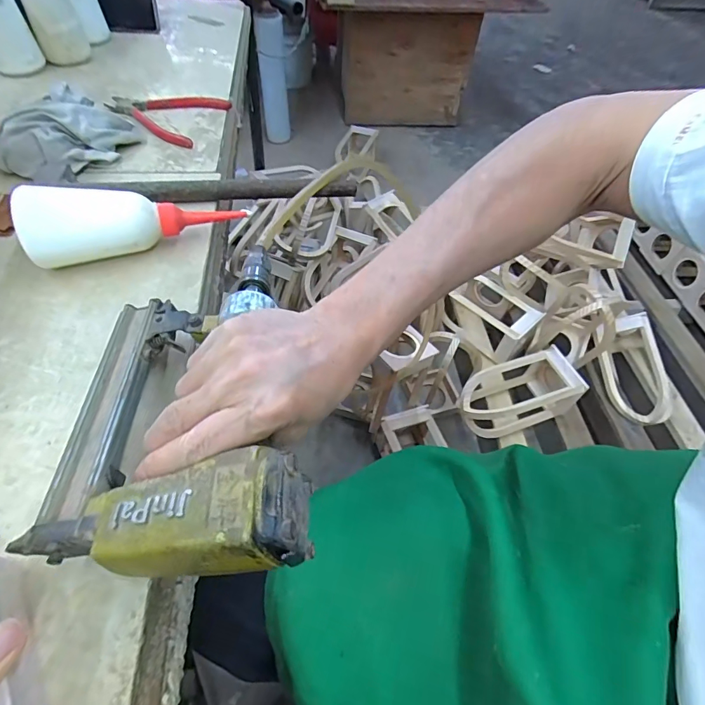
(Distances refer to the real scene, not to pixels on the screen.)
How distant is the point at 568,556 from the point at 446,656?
0.367ft

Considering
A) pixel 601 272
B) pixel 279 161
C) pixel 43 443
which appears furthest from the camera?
pixel 279 161

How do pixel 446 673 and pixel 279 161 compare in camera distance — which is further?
pixel 279 161

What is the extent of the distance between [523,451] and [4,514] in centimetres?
41.0

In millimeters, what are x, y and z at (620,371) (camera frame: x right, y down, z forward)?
(736, 52, 1156)

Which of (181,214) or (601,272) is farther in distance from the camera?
(601,272)

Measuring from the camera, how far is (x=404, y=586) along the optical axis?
1.043 ft

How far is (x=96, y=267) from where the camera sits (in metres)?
0.371

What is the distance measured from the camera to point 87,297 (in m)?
0.351

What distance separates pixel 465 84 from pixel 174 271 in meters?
2.119

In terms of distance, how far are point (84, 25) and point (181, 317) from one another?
63.6 centimetres

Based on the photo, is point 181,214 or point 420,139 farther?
point 420,139

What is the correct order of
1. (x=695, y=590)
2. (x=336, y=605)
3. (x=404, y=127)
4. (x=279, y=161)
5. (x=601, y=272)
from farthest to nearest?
(x=404, y=127), (x=279, y=161), (x=601, y=272), (x=336, y=605), (x=695, y=590)

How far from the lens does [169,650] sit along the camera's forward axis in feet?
0.815

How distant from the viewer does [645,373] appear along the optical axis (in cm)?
113.9

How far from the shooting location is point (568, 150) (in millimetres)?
257

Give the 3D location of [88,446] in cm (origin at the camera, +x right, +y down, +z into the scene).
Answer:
(-15.4, 5.5, 24.5)

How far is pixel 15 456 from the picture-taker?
0.270 metres

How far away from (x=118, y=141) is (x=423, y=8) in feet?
5.389

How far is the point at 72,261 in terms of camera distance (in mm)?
359

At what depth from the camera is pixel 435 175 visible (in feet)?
6.132

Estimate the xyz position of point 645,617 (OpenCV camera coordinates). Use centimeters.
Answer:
(16.5, 15.0, 23.7)

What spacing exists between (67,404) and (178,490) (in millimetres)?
156
